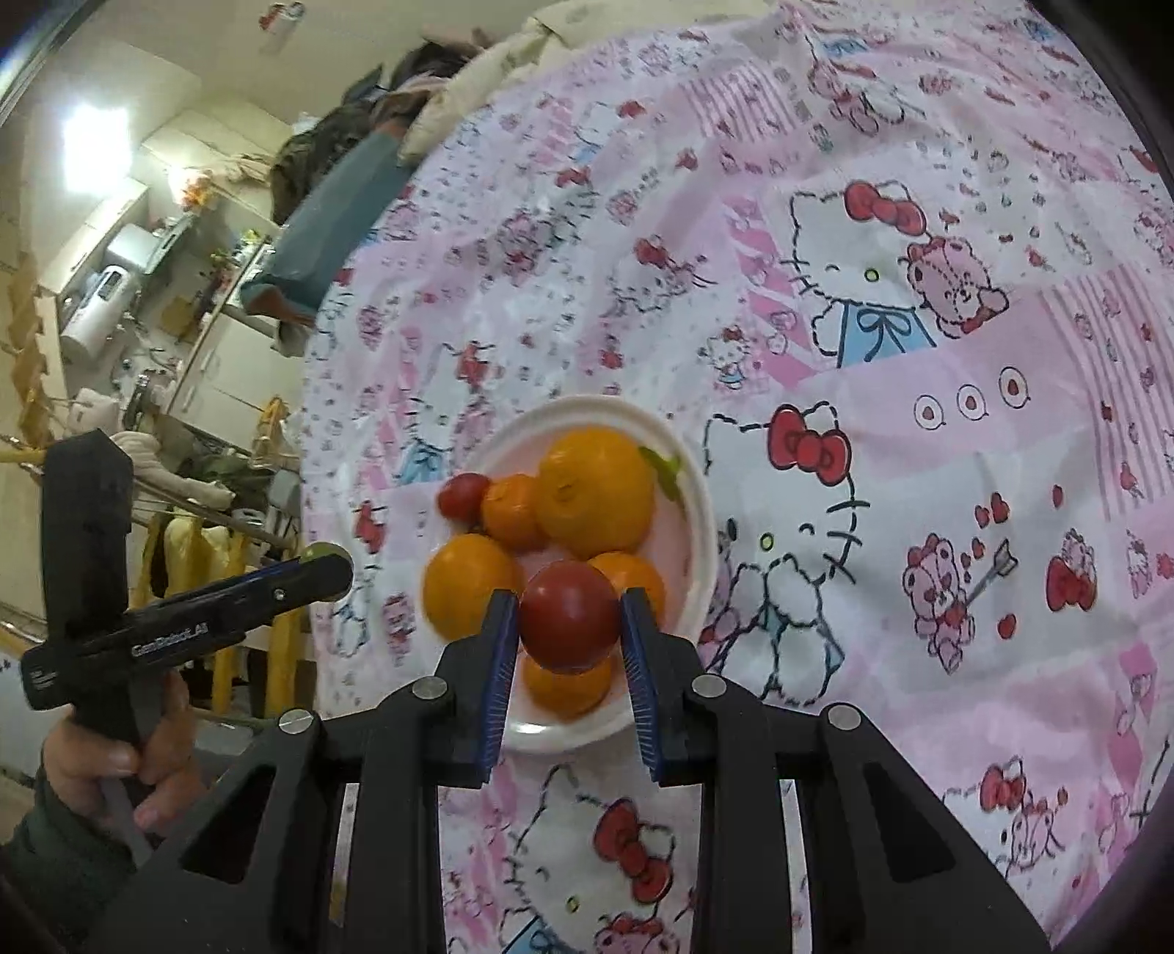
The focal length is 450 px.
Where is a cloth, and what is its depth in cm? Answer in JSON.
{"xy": [866, 243], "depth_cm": 18.0}
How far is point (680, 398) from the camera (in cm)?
23.4
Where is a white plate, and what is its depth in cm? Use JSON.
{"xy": [519, 445], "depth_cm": 28.8}
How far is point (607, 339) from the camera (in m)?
0.273
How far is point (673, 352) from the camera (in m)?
0.245
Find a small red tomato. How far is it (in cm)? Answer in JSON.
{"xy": [569, 614], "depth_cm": 11.4}
